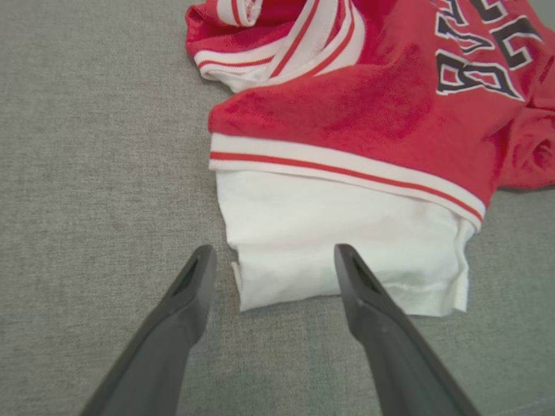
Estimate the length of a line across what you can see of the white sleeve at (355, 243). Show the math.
Actual size ≈ 12.3 cm
Edges: (227, 240), (464, 246)
Size in pixels = √((464 − 227)² + (246 − 240)²) = 237 px
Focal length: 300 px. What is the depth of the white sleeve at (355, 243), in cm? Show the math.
Distance from the camera = focal length × actual size ÷ size in pixels = 300 × 12.3 ÷ 237 = 15.6 cm
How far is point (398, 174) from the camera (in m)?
0.158
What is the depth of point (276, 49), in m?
0.176
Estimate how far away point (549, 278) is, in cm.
18.6
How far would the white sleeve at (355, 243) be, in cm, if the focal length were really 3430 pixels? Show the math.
Distance from the camera = focal length × actual size ÷ size in pixels = 3430 × 12.3 ÷ 237 = 178.0 cm
